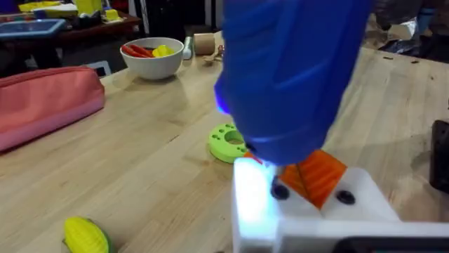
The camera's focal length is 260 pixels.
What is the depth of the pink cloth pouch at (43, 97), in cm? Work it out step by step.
Physical size ≈ 11.0 cm
Edge pixels: (34, 71), (55, 129)
Size in pixels = √((55 − 34)² + (129 − 71)²) = 62 px
Distance = focal length × physical size ÷ size in pixels = 260 × 11.0 ÷ 62 = 46.1 cm
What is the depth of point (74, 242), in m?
0.273
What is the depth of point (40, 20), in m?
1.310
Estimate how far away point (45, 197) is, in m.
0.353
